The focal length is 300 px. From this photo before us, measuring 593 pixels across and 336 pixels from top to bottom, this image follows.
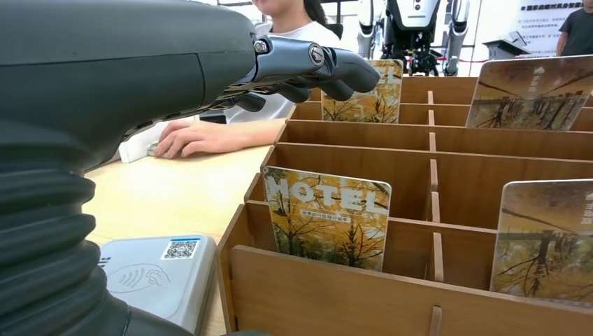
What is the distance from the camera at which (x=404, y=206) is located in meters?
0.19

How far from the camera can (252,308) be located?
15.6cm

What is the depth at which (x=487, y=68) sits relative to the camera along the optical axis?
158 mm

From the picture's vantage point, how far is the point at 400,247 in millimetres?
146

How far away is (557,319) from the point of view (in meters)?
0.11

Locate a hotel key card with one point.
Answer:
(327, 218)

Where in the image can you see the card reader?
(158, 277)
